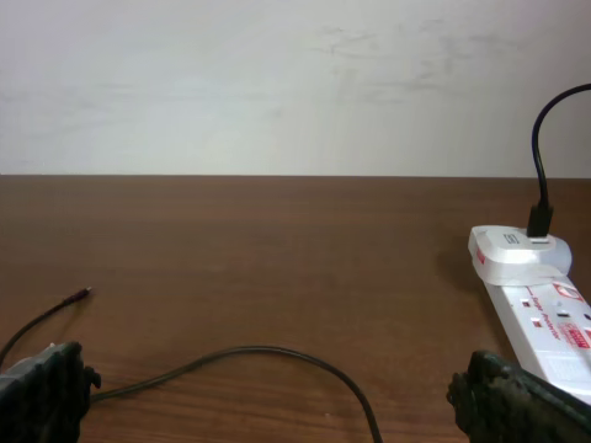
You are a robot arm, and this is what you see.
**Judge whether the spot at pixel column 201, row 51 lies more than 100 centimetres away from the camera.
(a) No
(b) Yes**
(a) No

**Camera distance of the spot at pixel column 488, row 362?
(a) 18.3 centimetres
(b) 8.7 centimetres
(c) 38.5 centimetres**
(b) 8.7 centimetres

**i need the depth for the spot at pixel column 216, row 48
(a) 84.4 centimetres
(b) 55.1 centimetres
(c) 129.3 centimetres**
(b) 55.1 centimetres

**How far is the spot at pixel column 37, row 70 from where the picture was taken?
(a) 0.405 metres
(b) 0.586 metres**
(b) 0.586 metres

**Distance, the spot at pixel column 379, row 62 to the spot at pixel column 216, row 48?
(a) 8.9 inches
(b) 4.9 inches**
(a) 8.9 inches

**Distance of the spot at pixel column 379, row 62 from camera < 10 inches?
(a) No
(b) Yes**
(a) No

